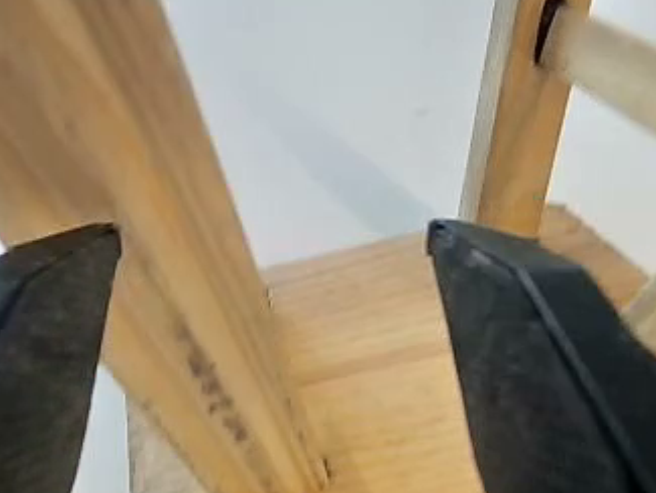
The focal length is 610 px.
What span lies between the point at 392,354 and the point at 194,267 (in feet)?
0.475

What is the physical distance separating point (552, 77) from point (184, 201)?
16.9 cm

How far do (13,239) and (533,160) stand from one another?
210mm

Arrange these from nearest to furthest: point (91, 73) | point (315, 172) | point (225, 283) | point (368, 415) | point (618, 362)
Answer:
point (618, 362), point (91, 73), point (225, 283), point (368, 415), point (315, 172)

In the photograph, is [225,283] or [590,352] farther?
[225,283]

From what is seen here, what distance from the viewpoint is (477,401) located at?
0.285 ft

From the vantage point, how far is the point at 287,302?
28.1cm

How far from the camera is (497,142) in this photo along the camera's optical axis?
0.248 meters

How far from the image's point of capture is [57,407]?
79 millimetres

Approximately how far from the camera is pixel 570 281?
0.073 meters

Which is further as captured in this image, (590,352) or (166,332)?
(166,332)

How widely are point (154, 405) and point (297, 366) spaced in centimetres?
10.6

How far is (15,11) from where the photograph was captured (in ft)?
0.267

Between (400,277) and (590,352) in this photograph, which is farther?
(400,277)

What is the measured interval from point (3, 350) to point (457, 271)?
0.200 feet

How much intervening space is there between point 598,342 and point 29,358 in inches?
2.47

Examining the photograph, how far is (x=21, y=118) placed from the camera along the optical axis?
9.2 centimetres

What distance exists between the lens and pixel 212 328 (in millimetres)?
140

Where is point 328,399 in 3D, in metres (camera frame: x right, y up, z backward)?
(0.000, -0.058, -0.239)

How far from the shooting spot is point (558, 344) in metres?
0.065

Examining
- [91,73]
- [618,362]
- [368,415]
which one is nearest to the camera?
[618,362]

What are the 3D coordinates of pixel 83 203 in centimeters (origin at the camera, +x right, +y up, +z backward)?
(-4.3, 0.8, -10.5)

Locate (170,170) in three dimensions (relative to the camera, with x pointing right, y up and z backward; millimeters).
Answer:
(-28, 14, -107)
